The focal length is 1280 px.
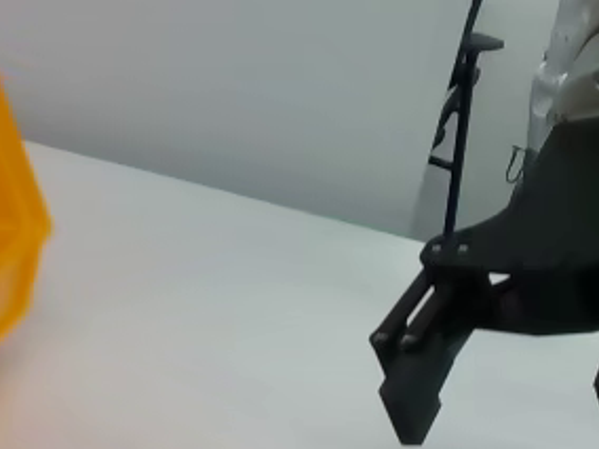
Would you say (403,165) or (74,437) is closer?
(74,437)

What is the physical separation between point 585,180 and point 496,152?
2.255 metres

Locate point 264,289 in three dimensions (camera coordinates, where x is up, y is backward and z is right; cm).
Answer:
(-3.5, -68.0, -1.8)

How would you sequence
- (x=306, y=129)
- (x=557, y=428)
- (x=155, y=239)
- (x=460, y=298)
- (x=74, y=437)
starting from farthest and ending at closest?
(x=306, y=129) → (x=155, y=239) → (x=557, y=428) → (x=74, y=437) → (x=460, y=298)

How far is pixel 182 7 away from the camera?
83.8 centimetres

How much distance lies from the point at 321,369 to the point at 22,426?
0.156 metres

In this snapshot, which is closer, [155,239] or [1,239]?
[1,239]

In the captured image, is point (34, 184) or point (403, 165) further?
point (403, 165)

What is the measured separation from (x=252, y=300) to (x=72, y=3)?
29.0 centimetres

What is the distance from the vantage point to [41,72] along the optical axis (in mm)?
862

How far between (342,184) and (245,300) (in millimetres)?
219

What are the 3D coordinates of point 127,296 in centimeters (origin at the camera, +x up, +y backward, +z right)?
(-3.5, -63.2, -8.4)

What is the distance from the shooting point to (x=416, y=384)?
0.381 metres

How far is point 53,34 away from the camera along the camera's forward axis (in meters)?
0.854

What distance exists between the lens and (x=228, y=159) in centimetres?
86.3

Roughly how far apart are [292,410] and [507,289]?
0.569 feet

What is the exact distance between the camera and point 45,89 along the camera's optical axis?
86.4 centimetres

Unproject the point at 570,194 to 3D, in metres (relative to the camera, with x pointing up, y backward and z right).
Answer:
(0.010, -0.418, 0.089)

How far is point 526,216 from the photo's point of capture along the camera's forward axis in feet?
1.360

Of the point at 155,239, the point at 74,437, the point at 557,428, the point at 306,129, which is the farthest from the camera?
the point at 306,129

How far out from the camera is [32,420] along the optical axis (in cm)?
50.0

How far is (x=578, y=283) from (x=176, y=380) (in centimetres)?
22.3

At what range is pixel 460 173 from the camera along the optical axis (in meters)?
2.663
